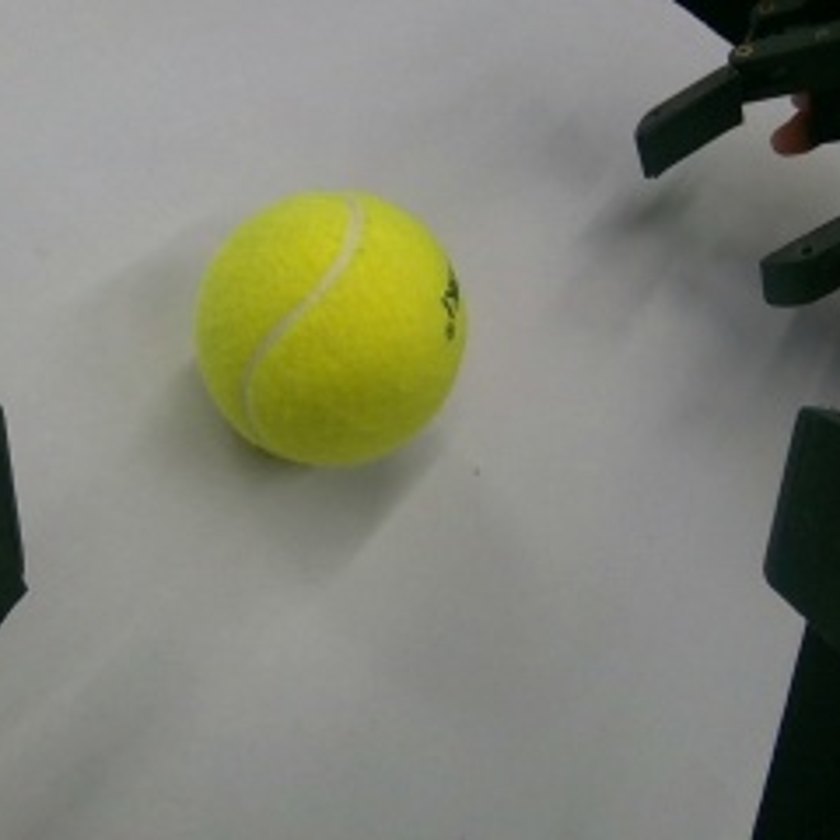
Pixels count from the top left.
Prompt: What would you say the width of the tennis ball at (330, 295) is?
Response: That'd be about 6.0 cm.

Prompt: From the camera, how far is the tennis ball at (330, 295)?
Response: Close to 15.8 cm.

